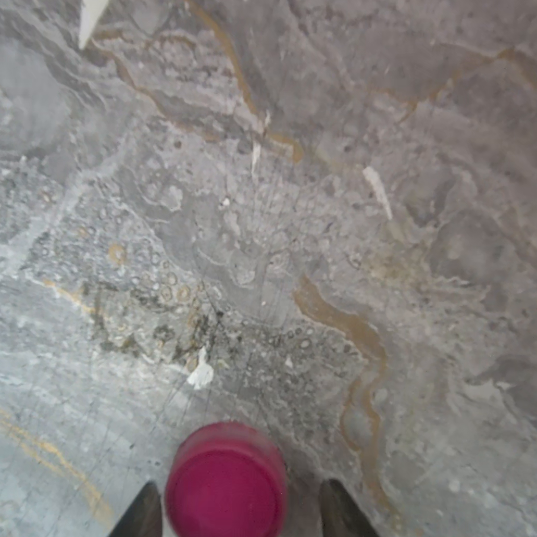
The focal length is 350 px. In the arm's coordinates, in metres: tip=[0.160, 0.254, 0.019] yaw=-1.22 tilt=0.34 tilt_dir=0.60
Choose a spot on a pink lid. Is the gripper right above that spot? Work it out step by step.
Pink lid: at (225, 496)
Where the gripper would land: (247, 502)
Offset right in the image ≈ -0.004 m
Offset up in the image ≈ 0.010 m
Image right, in the arm's axes = (cos(yaw), sin(yaw)) = (cos(-1.22), sin(-1.22)) = (0.344, -0.939)
Image up, in the arm's axes = (-sin(yaw), cos(yaw)) = (0.939, 0.344)
Move = offset right × image right + offset up × image up = -0.004 × (0.344, -0.939) + 0.010 × (0.939, 0.344) = (0.008, 0.007) m
Target = tip + move = (0.160, 0.254) + (0.008, 0.007) = (0.168, 0.261) m
Distance to move = √(0.008² + 0.007²) = 0.011 m
Lined up (within 0.02 m)? 0.011 < 0.02, so yes
